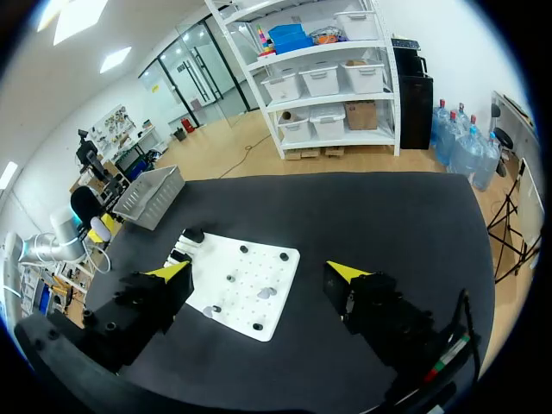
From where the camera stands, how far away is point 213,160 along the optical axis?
2.469 m

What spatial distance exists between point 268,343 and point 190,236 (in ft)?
0.897

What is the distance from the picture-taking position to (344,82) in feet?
4.039

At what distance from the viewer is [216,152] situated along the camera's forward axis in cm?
262.3

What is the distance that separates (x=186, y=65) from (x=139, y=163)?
2.431 m

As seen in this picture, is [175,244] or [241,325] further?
[175,244]

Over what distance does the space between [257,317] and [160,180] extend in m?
0.676

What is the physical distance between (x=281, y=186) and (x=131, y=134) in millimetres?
4692

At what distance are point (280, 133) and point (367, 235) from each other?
71.13 inches

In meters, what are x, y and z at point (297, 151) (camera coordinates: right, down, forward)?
(0.336, -0.511, 1.796)

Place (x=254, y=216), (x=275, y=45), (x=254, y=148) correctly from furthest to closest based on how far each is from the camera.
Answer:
1. (x=254, y=148)
2. (x=275, y=45)
3. (x=254, y=216)

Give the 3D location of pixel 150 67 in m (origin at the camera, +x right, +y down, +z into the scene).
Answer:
(-2.825, -3.305, 2.902)

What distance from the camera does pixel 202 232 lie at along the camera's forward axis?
0.370m

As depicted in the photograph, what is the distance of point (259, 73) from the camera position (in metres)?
2.462

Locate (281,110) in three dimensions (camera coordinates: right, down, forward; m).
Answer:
(0.142, -0.779, 1.430)

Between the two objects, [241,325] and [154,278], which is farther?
[241,325]

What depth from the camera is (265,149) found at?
7.016 feet

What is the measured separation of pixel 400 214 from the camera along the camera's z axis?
0.255 metres

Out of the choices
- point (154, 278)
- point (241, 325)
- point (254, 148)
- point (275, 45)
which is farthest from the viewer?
point (254, 148)

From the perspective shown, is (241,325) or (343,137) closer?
(241,325)

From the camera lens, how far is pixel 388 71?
36.45 inches

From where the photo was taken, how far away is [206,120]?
3.976m

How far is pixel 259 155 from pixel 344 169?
3.378ft
